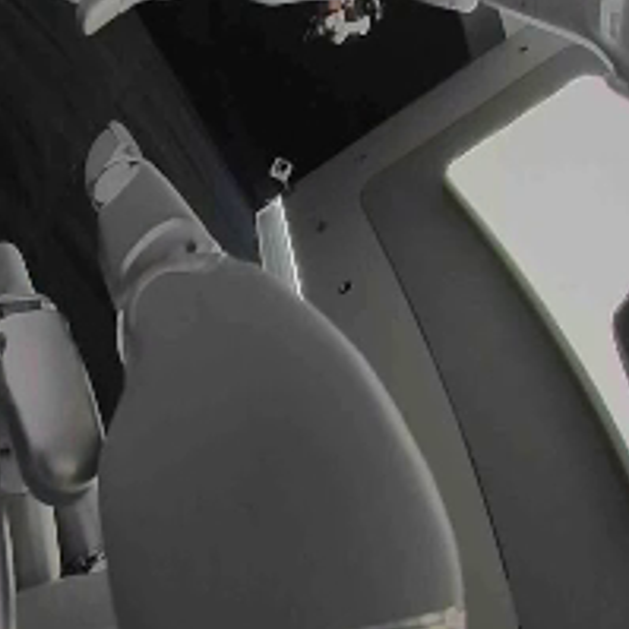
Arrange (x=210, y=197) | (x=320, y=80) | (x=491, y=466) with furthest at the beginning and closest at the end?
(x=320, y=80), (x=210, y=197), (x=491, y=466)

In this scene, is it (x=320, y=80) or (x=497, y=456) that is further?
(x=320, y=80)

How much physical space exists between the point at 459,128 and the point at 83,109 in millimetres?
2366

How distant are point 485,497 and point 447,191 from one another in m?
1.496

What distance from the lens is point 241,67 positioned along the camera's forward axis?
3.072 metres

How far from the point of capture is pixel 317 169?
365.2cm

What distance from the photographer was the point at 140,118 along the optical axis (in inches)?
70.45

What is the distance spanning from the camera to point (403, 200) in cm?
271.8

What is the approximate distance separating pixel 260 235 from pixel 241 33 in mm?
1249

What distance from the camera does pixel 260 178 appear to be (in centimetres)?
354.2

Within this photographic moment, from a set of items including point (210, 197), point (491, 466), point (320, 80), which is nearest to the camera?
point (491, 466)

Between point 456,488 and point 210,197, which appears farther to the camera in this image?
point 210,197

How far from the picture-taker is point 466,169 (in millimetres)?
2452

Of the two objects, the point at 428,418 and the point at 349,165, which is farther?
the point at 349,165

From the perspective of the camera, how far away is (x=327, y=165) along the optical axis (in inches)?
140.51

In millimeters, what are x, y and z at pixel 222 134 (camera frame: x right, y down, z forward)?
(-657, -1129, 3189)

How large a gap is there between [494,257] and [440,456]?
83.8 centimetres

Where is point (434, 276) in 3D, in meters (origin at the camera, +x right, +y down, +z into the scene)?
(0.610, -0.148, 2.201)

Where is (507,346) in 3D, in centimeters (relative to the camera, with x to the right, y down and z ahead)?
(79.9, 9.6, 175.3)

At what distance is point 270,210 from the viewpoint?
3518 mm

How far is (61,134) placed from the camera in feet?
3.585

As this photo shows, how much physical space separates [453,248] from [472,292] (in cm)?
28.7

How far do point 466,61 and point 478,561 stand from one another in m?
2.909
